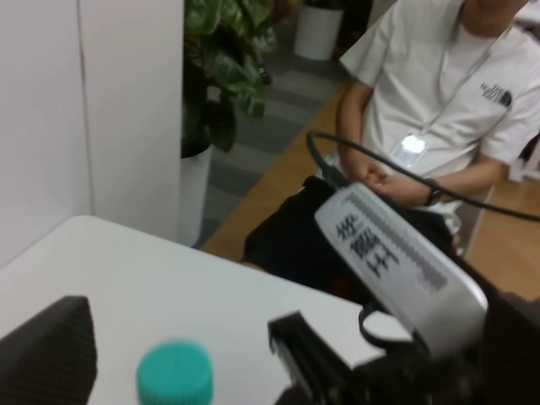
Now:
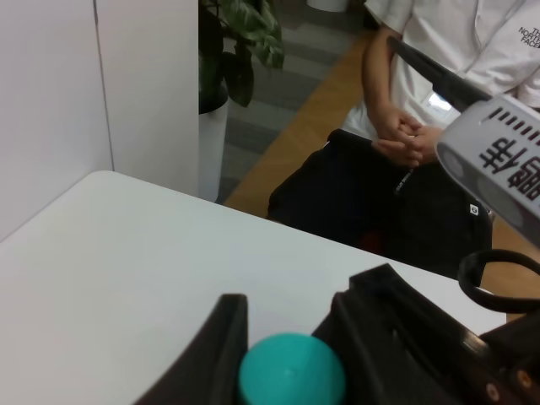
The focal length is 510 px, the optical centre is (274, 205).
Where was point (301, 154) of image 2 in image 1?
[282, 197]
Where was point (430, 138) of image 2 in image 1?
[397, 187]
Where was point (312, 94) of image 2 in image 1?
[295, 138]
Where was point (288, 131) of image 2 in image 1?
[271, 173]
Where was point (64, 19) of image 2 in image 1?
[51, 80]
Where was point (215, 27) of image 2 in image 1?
[199, 78]
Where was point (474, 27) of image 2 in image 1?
[439, 83]
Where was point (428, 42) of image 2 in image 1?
[396, 96]
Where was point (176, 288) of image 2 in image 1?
[145, 328]
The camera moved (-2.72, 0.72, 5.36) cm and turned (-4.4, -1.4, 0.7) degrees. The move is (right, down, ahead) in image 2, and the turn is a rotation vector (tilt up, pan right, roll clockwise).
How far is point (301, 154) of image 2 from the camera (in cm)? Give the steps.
Match in image 1: (282, 197)
Lens distortion: small
Without the rotation = (282, 197) rotated by (4.4, 1.4, -0.7) degrees = (294, 158)
Shift in x = 294 − 301 = -7 px, too small to triangulate
Depth ≈ 224.9 cm
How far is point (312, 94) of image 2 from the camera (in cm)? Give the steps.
Match in image 1: (295, 138)
Lens distortion: small
Without the rotation = (295, 138) rotated by (4.4, 1.4, -0.7) degrees = (307, 97)
Shift in x = 307 − 312 = -5 px, too small to triangulate
Depth ≈ 280.9 cm
